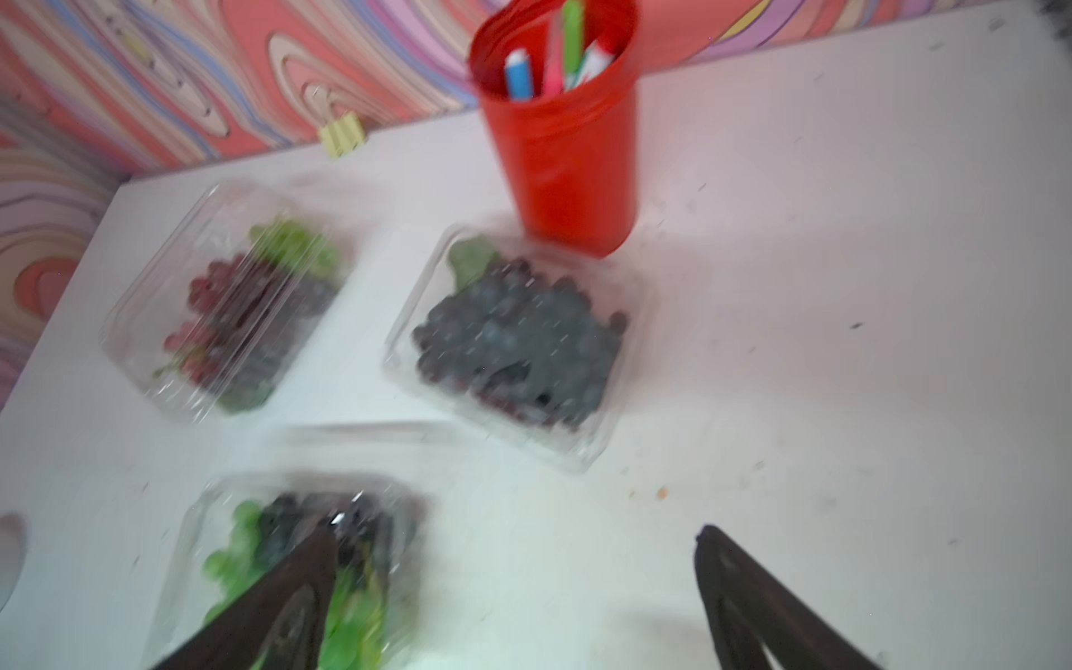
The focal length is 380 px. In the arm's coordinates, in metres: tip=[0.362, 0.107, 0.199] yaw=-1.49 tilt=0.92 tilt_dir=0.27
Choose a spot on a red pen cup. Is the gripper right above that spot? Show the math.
Red pen cup: at (563, 138)
Going straight down, the gripper lands at: (584, 532)
Error right in the picture ≈ 0.012 m (measured parallel to the ground, though from here the point appears left of the landing spot)
Error up in the picture ≈ 0.207 m
Picture right, in the arm's axes = (cos(yaw), sin(yaw)) = (cos(-1.49), sin(-1.49)) = (0.081, -0.997)
Picture up, in the arm's axes = (-sin(yaw), cos(yaw)) = (0.997, 0.081)
Move = error right × picture right + error up × picture up = 0.012 × (0.081, -0.997) + 0.207 × (0.997, 0.081) = (0.207, 0.005) m
New position = tip + move = (0.362, 0.107) + (0.207, 0.005) = (0.569, 0.112) m
Length of the move = √(0.207² + 0.005²) = 0.207 m
Lined up (within 0.02 m)? 0.207 ≥ 0.02, so no
